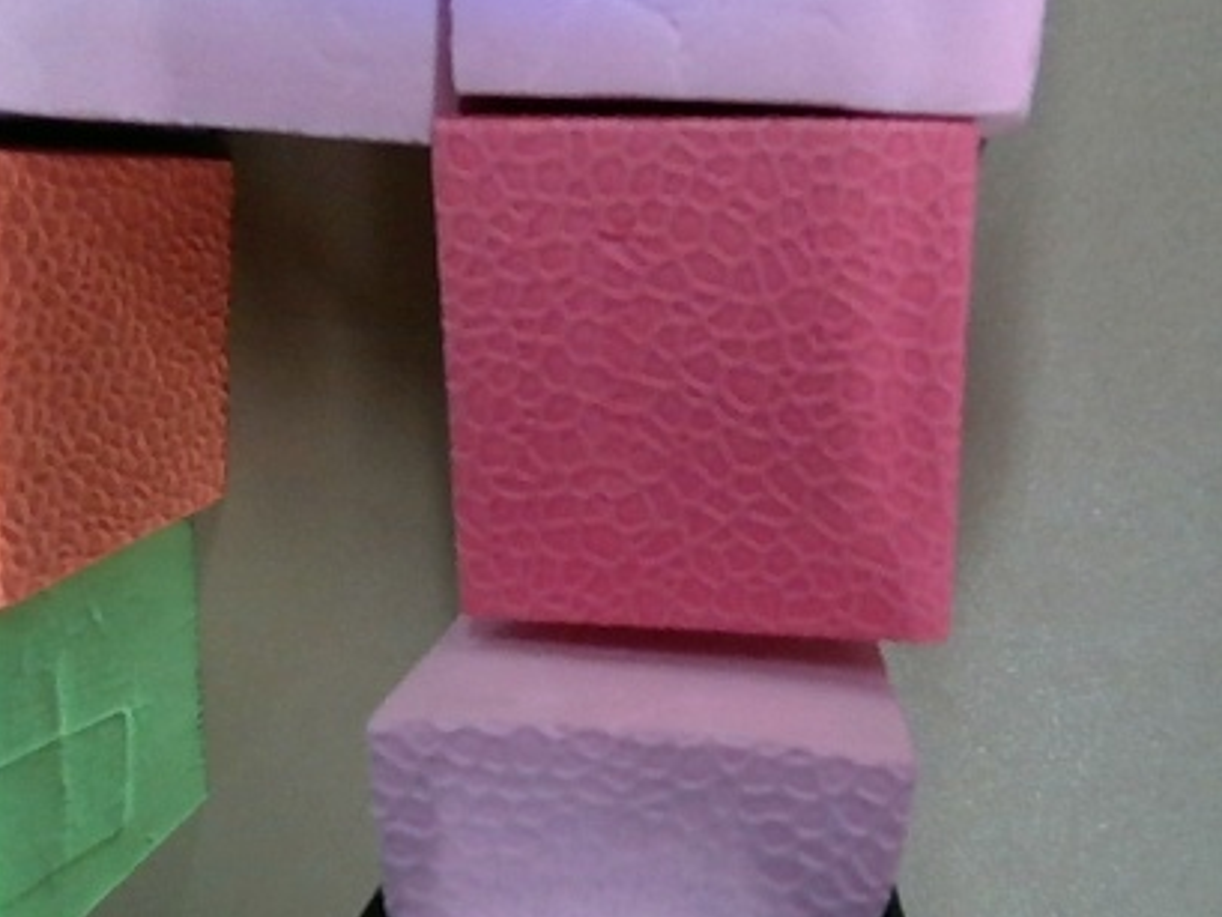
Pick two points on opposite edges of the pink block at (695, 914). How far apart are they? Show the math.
True size ≈ 5.7 cm
Endpoints: (389, 914), (882, 914)
Apparent size = 882 − 389 = 493 px
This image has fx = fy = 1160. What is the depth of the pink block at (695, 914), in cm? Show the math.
Depth = focal length × true size ÷ apparent size = 1160 × 5.7 ÷ 493 = 13.4 cm
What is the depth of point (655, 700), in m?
0.137
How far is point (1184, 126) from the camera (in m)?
0.170
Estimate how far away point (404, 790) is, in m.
0.133
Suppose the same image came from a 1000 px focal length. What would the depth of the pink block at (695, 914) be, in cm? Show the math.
Depth = focal length × true size ÷ apparent size = 1000 × 5.7 ÷ 493 = 11.6 cm
